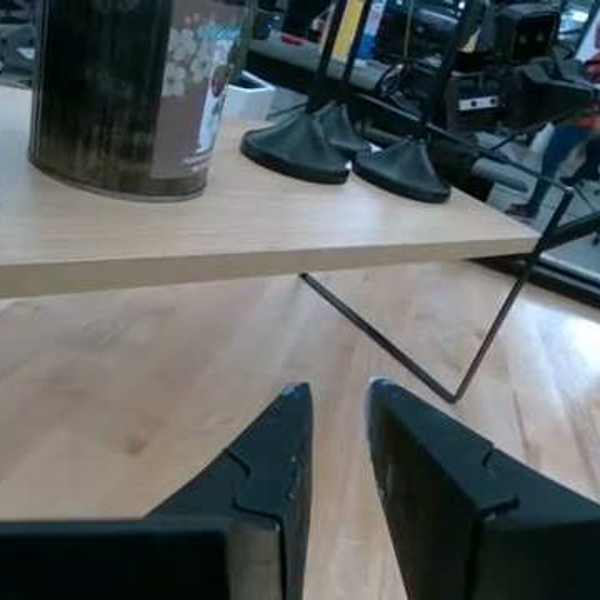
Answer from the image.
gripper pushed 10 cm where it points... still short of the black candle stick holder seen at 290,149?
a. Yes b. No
a
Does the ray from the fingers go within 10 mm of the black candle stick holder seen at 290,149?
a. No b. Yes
a
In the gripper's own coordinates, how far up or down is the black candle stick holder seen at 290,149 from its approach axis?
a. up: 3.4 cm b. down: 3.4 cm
a
